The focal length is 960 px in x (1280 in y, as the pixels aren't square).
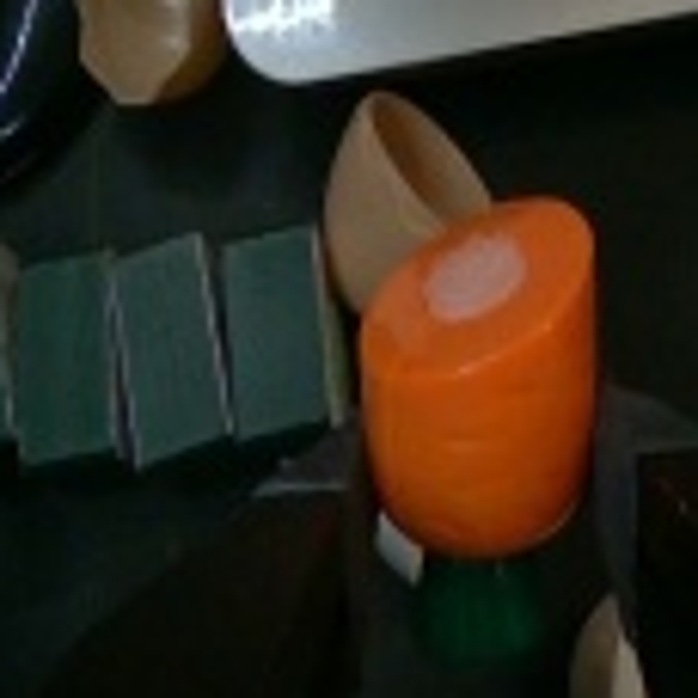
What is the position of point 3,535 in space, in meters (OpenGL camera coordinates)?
(-0.078, -0.032, -0.231)

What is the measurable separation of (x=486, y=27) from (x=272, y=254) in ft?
0.188

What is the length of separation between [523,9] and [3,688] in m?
0.161

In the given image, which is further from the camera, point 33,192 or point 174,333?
point 33,192

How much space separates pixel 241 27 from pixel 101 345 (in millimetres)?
58

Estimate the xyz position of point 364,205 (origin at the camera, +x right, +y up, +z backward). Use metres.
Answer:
(0.003, 0.022, -0.192)

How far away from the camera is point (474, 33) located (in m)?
0.199

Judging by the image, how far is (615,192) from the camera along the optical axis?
222 millimetres

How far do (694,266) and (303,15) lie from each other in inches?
3.90

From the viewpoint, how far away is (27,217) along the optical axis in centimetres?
24.1

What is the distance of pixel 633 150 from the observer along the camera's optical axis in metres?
0.223

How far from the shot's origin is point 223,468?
0.208m

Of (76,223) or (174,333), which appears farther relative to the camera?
(76,223)

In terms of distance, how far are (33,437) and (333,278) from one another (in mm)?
63

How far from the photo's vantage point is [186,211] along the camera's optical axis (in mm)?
236

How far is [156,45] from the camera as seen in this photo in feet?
0.754

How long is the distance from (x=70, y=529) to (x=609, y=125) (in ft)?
0.473

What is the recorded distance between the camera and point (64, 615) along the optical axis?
227 mm

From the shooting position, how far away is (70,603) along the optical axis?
0.227 meters

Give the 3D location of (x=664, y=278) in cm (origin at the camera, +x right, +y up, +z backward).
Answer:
(7.4, 1.2, -21.8)
